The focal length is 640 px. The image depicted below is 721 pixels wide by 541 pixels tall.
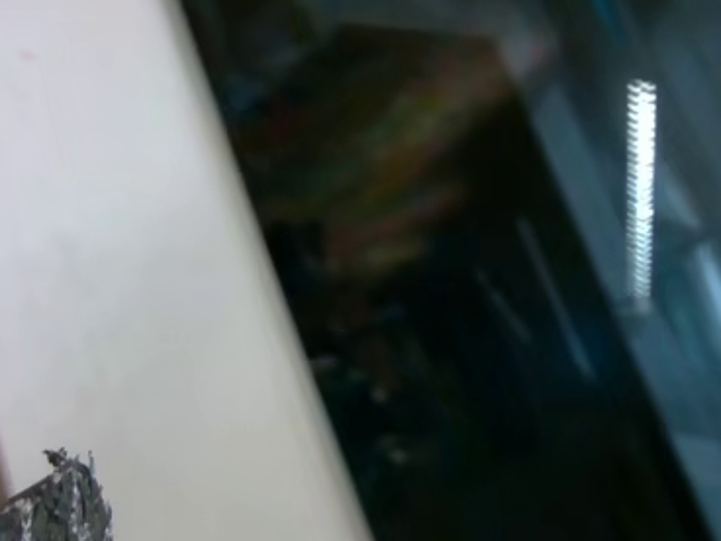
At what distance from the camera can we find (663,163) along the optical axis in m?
1.00

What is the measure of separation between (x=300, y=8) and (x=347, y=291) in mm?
449

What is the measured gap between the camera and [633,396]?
36.01 inches

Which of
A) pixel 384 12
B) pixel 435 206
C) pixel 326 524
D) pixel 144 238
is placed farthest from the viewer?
pixel 384 12

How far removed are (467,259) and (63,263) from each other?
21.58 inches

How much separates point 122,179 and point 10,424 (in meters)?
0.34

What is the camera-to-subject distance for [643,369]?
0.93 meters

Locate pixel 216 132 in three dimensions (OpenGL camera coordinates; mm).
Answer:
(-195, 189, -888)

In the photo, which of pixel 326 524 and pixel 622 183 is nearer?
pixel 326 524

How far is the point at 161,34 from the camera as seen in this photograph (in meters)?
0.91

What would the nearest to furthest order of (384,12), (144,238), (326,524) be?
(326,524) < (144,238) < (384,12)

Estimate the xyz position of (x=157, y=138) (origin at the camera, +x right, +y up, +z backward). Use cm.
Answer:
(-27.1, 17.8, -87.8)

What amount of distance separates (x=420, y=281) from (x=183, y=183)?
352 millimetres

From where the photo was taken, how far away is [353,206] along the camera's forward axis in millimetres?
928

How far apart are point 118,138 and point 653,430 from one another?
86.0cm

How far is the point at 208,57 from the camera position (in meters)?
0.94

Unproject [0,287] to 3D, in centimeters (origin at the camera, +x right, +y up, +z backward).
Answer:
(-45.6, -2.1, -84.2)

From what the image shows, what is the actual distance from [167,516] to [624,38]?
1011 millimetres

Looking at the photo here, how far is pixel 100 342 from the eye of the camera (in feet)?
2.72

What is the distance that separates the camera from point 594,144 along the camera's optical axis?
3.319 feet

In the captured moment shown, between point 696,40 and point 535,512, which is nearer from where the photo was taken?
point 535,512

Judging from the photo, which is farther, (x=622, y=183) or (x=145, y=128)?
(x=622, y=183)

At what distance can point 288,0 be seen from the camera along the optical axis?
989 mm
